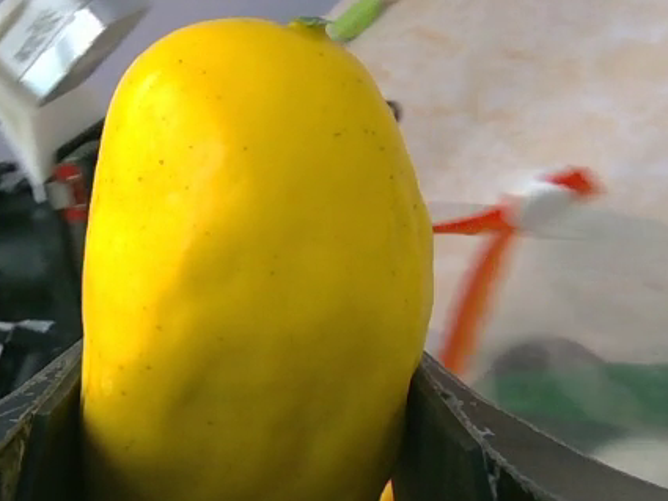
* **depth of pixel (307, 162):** 9.7 cm
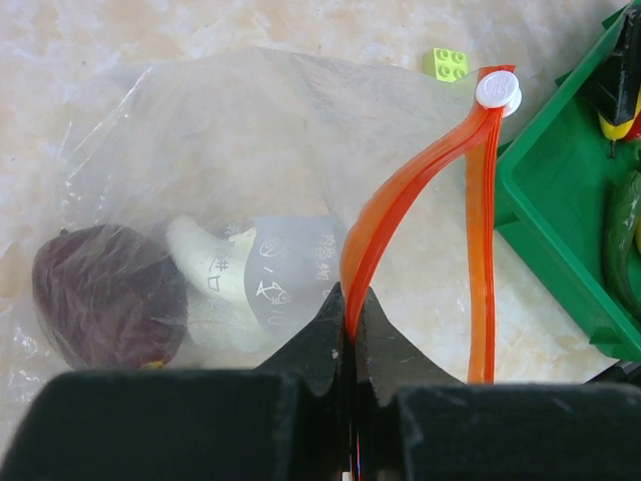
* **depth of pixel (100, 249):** 27.6 cm
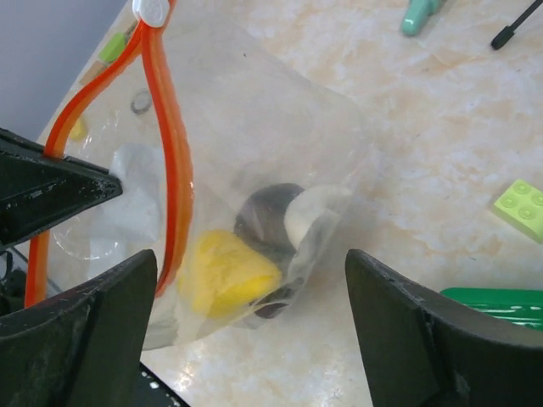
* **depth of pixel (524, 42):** 38.1 cm
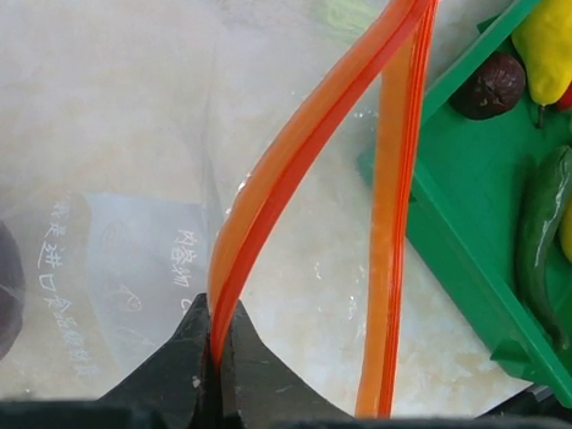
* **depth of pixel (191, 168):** 32.8 cm
